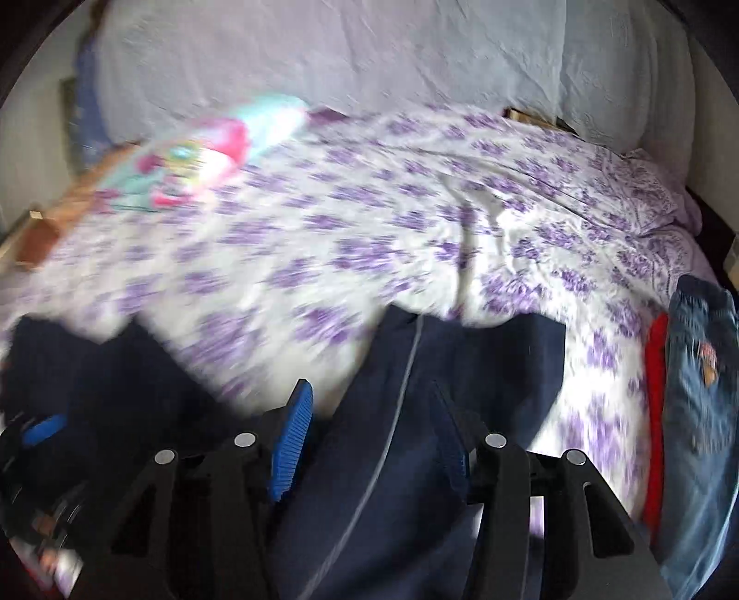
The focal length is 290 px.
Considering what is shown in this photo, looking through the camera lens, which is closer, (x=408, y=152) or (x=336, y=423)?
(x=336, y=423)

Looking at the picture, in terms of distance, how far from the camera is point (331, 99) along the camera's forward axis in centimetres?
56.1

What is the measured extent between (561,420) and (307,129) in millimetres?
728

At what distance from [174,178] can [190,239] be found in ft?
0.441

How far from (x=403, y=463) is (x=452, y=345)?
0.338 feet

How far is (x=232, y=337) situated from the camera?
0.777 ft

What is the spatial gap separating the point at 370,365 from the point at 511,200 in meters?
0.372

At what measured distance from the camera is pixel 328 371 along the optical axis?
0.211 m

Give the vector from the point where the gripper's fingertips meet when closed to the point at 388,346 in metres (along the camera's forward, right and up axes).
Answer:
(0.088, 0.012, 0.011)

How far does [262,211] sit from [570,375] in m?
0.444

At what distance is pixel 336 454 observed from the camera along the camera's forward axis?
0.158 metres

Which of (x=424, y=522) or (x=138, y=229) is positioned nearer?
(x=424, y=522)

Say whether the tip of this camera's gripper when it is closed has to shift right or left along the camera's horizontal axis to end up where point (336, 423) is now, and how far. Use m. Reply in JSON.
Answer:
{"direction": "left", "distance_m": 0.024}

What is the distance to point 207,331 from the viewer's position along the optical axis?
0.241 meters

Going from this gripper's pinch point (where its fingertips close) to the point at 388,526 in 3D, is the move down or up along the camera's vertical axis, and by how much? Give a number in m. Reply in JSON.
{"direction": "down", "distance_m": 0.084}

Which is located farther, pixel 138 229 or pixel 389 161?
pixel 389 161

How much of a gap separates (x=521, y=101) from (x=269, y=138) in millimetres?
533

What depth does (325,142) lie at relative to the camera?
1.904ft

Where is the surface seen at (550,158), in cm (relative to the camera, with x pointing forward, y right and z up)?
(42.8, 36.3, 31.4)

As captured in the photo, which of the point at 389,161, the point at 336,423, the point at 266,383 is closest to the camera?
the point at 336,423

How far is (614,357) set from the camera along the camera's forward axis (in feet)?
0.707

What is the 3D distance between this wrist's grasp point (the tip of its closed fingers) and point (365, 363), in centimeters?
8.1

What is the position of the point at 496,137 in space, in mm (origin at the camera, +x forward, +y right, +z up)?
(448, 250, 353)

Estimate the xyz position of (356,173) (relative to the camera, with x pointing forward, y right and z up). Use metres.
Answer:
(0.491, -0.028, 0.265)

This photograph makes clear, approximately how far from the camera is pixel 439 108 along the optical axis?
1.625 feet

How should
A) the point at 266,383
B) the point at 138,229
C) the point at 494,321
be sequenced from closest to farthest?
1. the point at 266,383
2. the point at 494,321
3. the point at 138,229

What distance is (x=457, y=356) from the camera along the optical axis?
0.214 m
